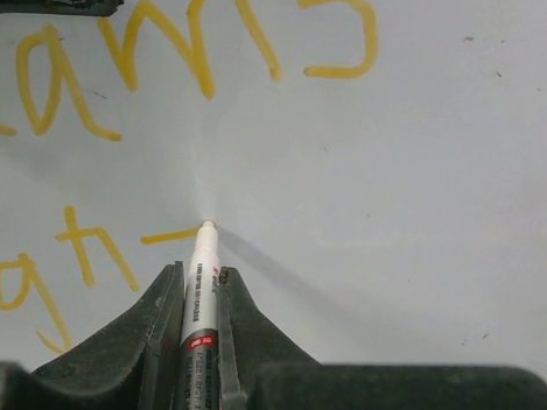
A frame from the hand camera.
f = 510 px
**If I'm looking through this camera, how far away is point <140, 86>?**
16 cm

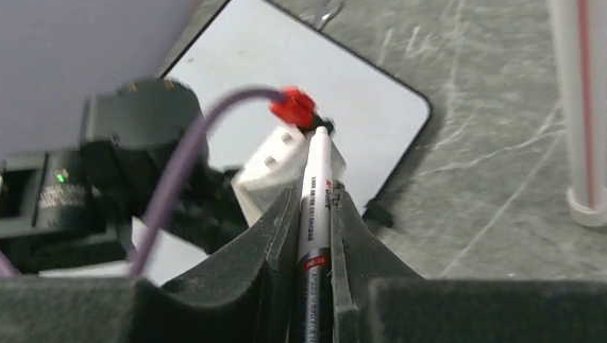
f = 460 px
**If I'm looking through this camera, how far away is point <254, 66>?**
56 cm

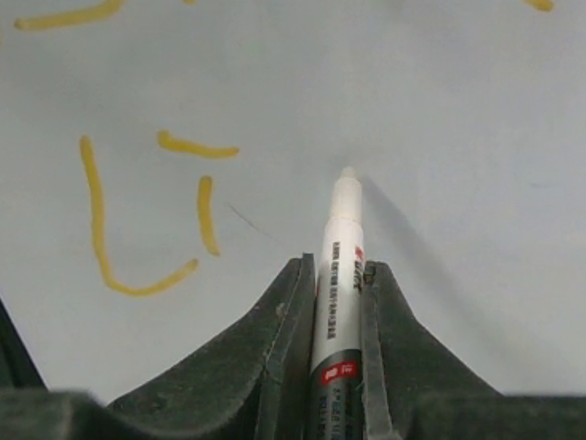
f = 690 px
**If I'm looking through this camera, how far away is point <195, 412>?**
8 cm

